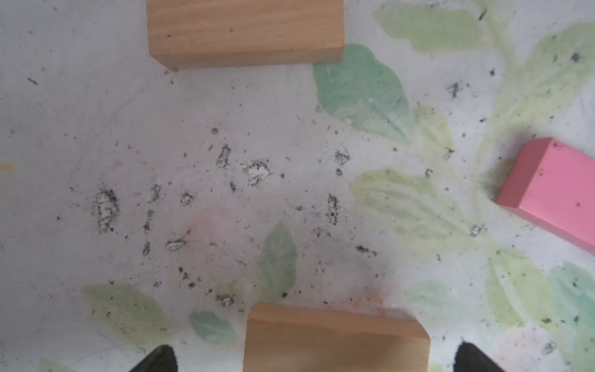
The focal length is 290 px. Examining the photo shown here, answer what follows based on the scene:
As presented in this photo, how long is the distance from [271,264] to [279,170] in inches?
1.55

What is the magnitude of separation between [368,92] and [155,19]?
0.087 m

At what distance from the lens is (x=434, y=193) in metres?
0.122

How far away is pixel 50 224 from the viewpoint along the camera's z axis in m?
0.137

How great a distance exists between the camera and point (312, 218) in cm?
12.7

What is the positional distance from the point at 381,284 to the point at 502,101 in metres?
0.091

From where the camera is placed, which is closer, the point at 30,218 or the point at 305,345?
the point at 305,345

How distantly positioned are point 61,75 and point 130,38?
0.034 m

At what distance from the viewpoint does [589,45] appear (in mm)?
116

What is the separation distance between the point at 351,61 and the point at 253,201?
0.234ft

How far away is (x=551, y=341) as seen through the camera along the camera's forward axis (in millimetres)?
119

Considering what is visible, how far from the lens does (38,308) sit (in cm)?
13.8

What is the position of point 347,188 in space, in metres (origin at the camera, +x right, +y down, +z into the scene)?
(0.022, 0.001, 0.126)

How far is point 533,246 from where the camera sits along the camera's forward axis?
0.119 meters

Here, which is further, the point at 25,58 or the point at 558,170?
the point at 25,58

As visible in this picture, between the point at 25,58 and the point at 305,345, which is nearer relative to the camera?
the point at 305,345

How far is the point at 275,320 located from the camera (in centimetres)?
11.6

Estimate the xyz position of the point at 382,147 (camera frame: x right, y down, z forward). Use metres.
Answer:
(0.037, -0.015, 0.124)

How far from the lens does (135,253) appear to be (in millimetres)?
134

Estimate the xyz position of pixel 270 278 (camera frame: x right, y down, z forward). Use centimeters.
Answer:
(-1.2, 3.9, 13.0)

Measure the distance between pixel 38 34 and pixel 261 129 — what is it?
10.4 cm
